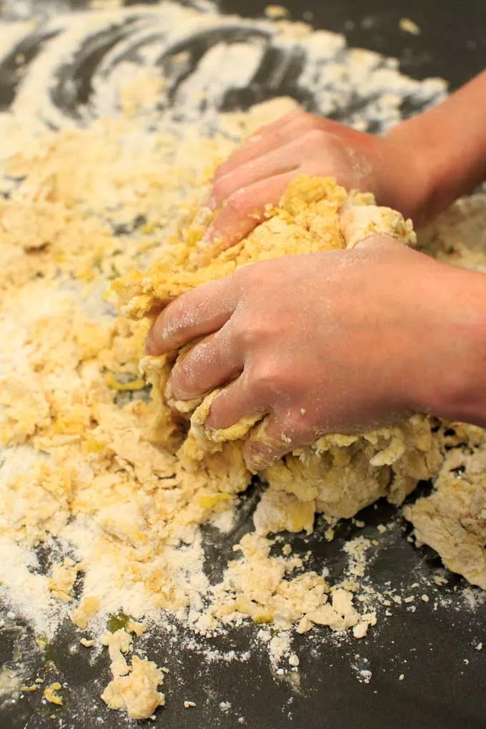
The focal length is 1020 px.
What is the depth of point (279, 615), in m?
0.51
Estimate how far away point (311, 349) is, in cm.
46.1
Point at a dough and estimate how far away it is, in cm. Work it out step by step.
Pixel: (329, 456)
Opposite edges: (251, 234), (326, 514)
Apparent size = sqrt((326 - 251)^2 + (514 - 234)^2) = 290 px
Actual size ≈ 15.1 cm
Depth = focal length * actual size / apparent size = 1020 * 15.1 / 290 = 53.1 cm
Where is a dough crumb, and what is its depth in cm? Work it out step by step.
Pixel: (136, 690)
Opposite edges: (113, 708), (159, 669)
Apparent size = sqrt((159 - 113)^2 + (708 - 669)^2) = 60 px
Actual size ≈ 2.9 cm
Depth = focal length * actual size / apparent size = 1020 * 2.9 / 60 = 49.3 cm
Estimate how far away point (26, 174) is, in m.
0.67
